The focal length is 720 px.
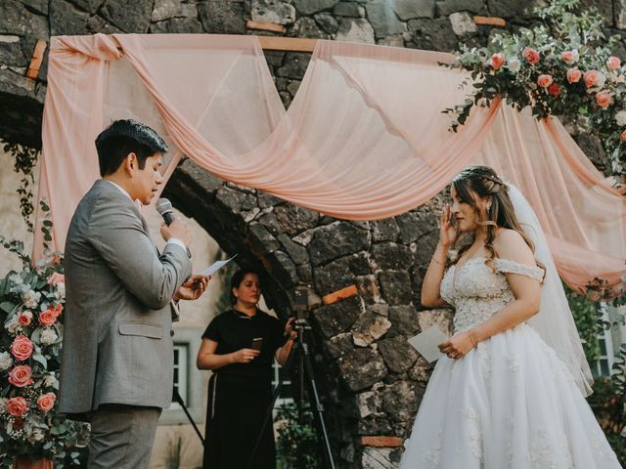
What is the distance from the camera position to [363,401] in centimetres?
448

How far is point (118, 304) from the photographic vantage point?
218 cm

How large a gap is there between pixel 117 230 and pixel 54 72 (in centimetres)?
210

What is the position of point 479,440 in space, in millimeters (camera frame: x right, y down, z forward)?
(647, 799, 2789)

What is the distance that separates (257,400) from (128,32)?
2.42 meters

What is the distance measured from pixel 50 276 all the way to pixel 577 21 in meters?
3.40

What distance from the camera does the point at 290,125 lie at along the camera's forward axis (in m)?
3.87

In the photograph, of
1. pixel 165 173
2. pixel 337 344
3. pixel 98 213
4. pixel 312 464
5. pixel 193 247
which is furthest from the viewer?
pixel 193 247

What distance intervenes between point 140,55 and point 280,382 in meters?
1.95

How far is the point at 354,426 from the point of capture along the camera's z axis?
14.8ft

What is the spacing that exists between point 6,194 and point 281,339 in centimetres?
410

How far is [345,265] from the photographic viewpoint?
184 inches

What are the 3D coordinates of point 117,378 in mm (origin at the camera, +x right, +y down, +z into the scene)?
(-570, 421, 2100)

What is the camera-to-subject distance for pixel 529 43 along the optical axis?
163 inches

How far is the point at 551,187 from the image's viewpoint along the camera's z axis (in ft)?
13.6

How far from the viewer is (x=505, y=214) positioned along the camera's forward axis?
3.21 metres

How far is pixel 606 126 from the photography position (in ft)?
14.4

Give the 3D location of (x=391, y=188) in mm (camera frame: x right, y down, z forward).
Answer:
(424, -250, 3875)

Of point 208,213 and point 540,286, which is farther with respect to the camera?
point 208,213

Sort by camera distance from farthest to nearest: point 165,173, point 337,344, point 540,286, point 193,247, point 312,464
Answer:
point 193,247 > point 312,464 > point 337,344 > point 165,173 > point 540,286

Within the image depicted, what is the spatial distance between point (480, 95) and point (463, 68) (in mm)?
271

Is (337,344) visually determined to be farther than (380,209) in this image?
Yes
